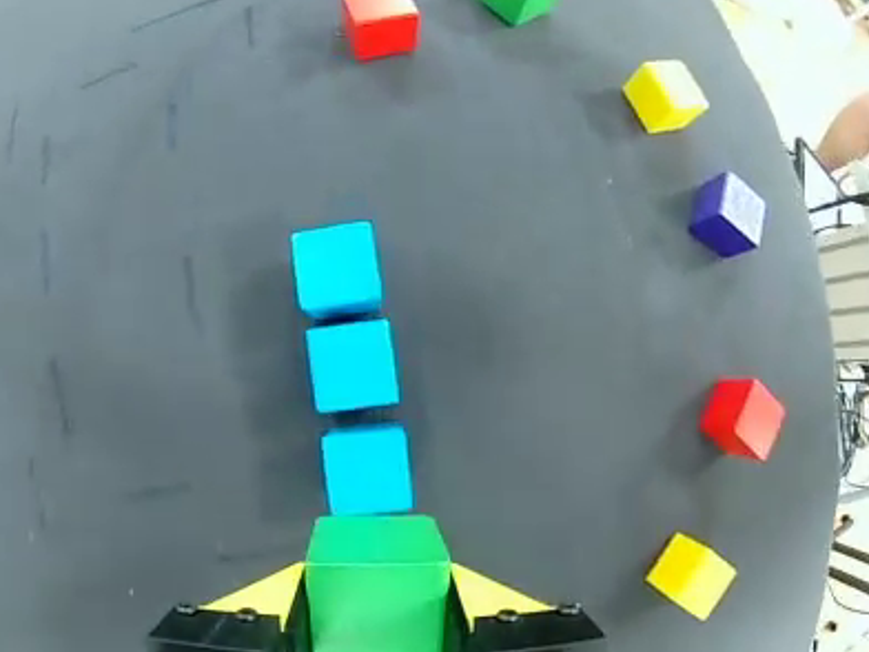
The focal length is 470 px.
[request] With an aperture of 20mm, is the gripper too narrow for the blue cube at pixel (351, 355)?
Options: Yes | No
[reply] Yes
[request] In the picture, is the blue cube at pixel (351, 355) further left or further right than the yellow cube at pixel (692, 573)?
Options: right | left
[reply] left
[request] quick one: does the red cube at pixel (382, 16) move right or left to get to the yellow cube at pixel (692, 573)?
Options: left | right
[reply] right
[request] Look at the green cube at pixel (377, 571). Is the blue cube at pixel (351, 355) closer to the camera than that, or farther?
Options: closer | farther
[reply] farther
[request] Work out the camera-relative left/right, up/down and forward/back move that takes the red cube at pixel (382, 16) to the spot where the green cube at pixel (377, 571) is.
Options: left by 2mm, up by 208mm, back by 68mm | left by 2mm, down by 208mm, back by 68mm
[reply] left by 2mm, down by 208mm, back by 68mm
